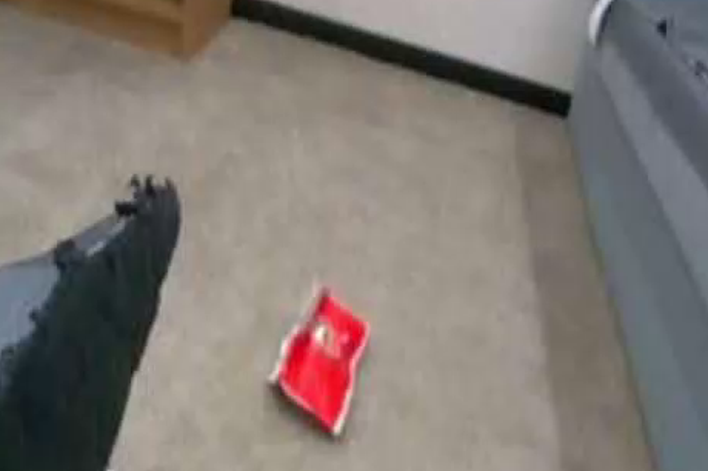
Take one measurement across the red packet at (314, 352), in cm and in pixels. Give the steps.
Physical size ≈ 8.9 cm
Edge pixels: (288, 334), (354, 379)
Size in the image = sqrt((354 - 288)^2 + (379 - 334)^2) = 80 px
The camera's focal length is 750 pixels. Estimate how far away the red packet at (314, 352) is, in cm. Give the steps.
Distance = focal length * physical size / size in the image = 750 * 8.9 / 80 = 83.4 cm
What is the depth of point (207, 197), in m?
1.079
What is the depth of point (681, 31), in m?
1.094
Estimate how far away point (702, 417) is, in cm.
73.5
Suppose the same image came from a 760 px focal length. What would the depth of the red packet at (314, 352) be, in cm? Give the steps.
Distance = focal length * physical size / size in the image = 760 * 8.9 / 80 = 84.5 cm
